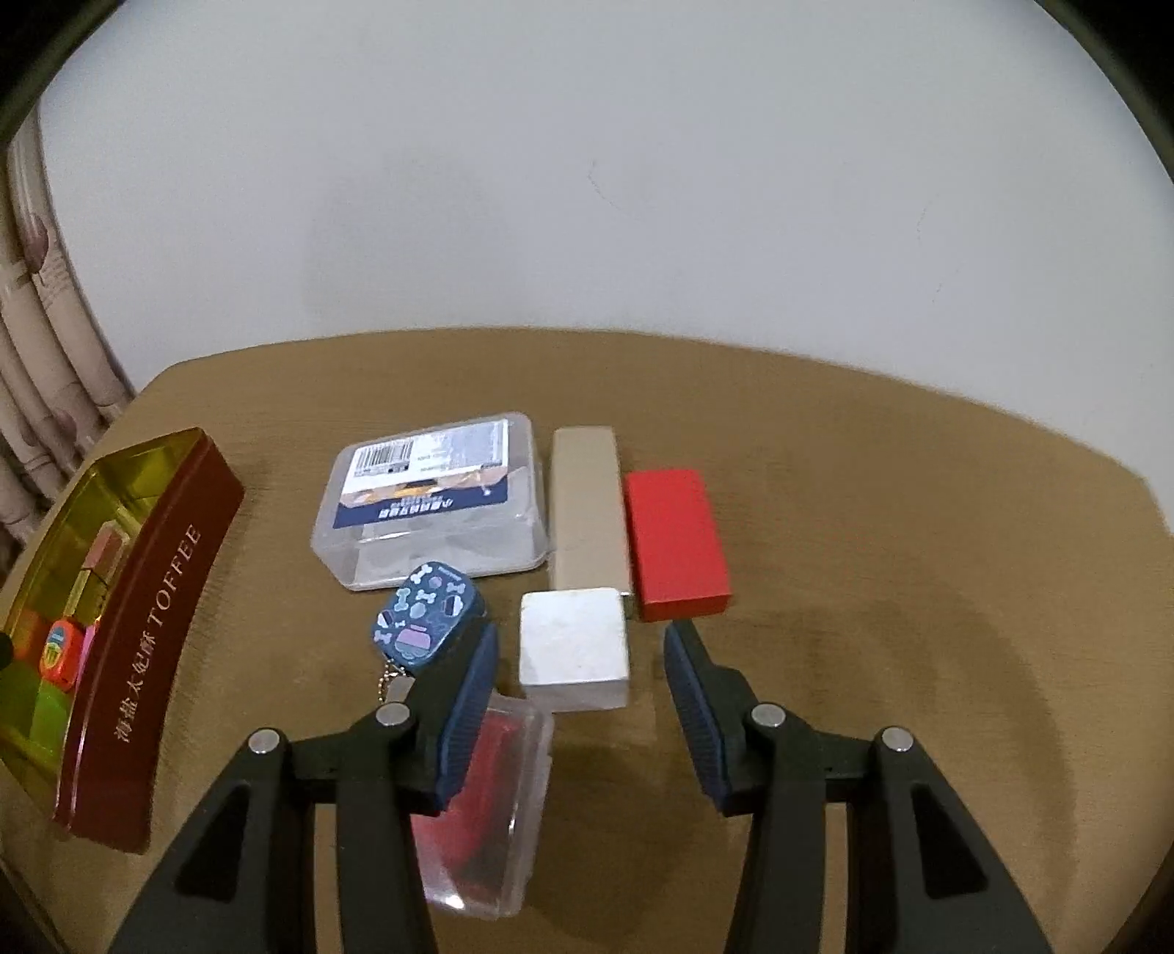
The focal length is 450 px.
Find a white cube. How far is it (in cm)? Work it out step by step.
Pixel: (572, 667)
Edge pixels: (520, 652), (626, 647)
Span in pixels = √((626 − 520)² + (652 − 647)²) = 106 px
Real span ≈ 2.8 cm
Depth = focal length × real span / span in pixels = 450 × 2.8 / 106 = 11.9 cm
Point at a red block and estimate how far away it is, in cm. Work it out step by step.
Pixel: (679, 564)
Edge pixels: (631, 548), (718, 537)
Span in pixels = √((718 − 631)² + (548 − 537)²) = 88 px
Real span ≈ 3.1 cm
Depth = focal length × real span / span in pixels = 450 × 3.1 / 88 = 15.9 cm
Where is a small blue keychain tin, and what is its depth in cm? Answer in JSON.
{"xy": [438, 597], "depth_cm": 13.8}
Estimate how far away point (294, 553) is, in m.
0.18
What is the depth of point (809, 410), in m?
0.21
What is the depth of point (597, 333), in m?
0.28
